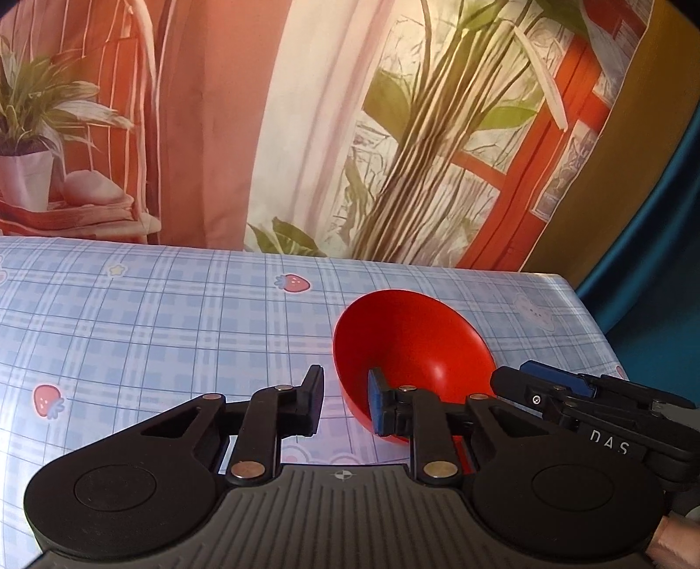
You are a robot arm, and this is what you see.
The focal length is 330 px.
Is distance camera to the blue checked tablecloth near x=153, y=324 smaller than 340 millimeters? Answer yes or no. Yes.
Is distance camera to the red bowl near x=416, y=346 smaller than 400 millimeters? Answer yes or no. Yes.
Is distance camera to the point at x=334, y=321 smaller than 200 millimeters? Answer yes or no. No.
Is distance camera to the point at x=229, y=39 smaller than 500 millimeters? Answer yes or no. Yes.
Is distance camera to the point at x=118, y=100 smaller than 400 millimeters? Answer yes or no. Yes.
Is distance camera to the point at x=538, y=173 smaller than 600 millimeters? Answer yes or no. Yes.
